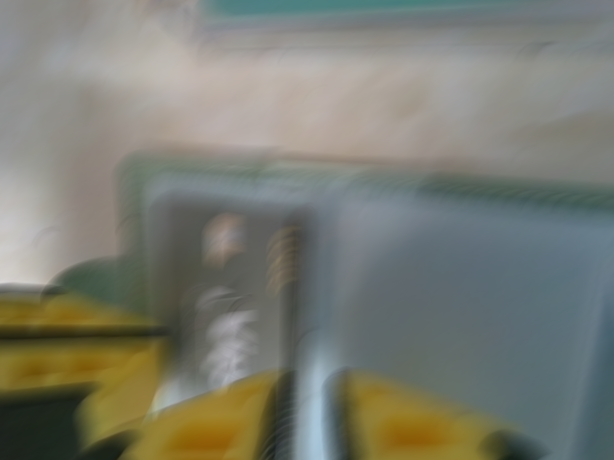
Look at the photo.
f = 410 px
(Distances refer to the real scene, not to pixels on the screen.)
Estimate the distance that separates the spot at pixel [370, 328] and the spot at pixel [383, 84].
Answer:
0.058 m
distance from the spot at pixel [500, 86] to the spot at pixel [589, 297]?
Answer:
0.046 m
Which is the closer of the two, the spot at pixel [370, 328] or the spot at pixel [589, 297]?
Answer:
the spot at pixel [589, 297]
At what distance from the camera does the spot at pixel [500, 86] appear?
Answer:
0.085 m
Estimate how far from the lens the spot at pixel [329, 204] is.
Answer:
0.098 m
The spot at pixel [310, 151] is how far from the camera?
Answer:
0.109 m
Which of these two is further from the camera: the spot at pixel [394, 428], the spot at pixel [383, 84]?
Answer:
the spot at pixel [383, 84]
